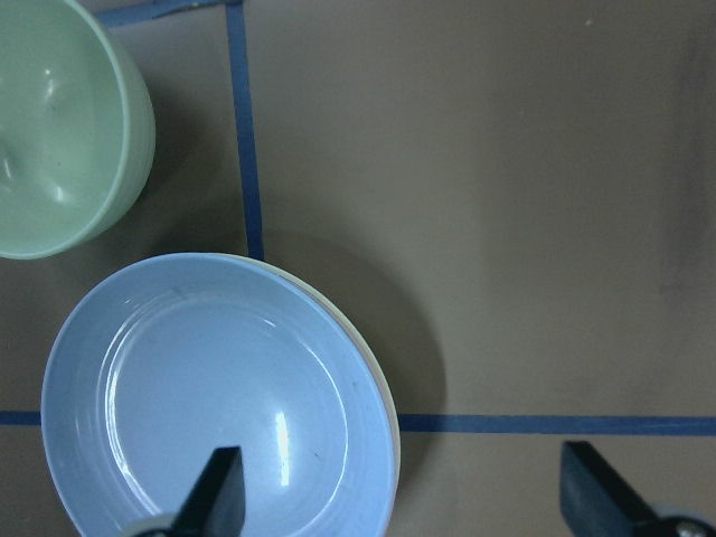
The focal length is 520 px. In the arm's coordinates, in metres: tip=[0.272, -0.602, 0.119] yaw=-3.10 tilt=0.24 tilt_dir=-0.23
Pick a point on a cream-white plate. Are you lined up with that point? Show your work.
Cream-white plate: pixel (355, 335)
Going straight down, the gripper lands at: (434, 364)
Gap right in the picture ≈ -0.038 m
Gap up in the picture ≈ 0.019 m
Picture right, in the arm's axes = (cos(yaw), sin(yaw)) = (cos(-3.10), sin(-3.10)) = (-0.999, -0.042)
Picture up, in the arm's axes = (-sin(yaw), cos(yaw)) = (0.042, -0.999)
Move = gap right × picture right + gap up × picture up = -0.038 × (-0.999, -0.042) + 0.019 × (0.042, -0.999) = (0.039, -0.017) m
New position = tip + move = (0.272, -0.602) + (0.039, -0.017) = (0.311, -0.619) m
Length of the move = √(0.039² + (-0.017)²) = 0.043 m
Lined up (within 0.02 m)? 0.043 ≥ 0.02, so no
